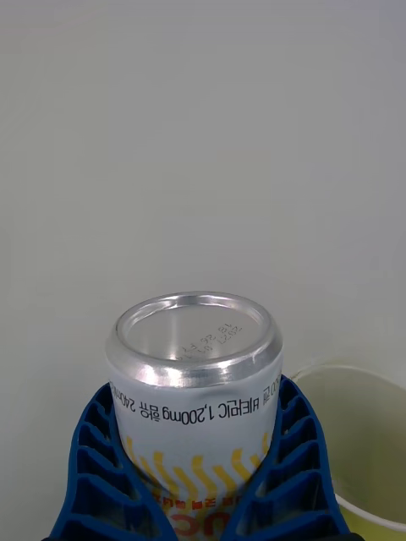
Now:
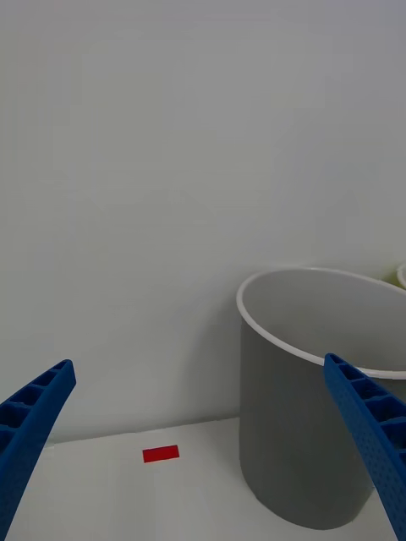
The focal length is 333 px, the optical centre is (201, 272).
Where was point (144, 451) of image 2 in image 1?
out of view
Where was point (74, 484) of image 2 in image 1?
out of view
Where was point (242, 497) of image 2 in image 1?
out of view
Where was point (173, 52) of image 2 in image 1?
out of view
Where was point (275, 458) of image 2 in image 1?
out of view
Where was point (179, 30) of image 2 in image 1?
out of view
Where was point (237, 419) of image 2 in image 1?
out of view
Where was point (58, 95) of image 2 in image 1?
out of view
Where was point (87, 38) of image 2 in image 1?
out of view
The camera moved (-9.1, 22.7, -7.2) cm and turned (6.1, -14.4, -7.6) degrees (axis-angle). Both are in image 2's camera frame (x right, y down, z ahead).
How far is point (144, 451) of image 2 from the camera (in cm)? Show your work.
In image 1: out of view, so can't triangulate
Depth by eye: about 42.8 cm
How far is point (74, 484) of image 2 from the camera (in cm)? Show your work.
In image 1: out of view, so can't triangulate
Depth by eye: about 38.4 cm
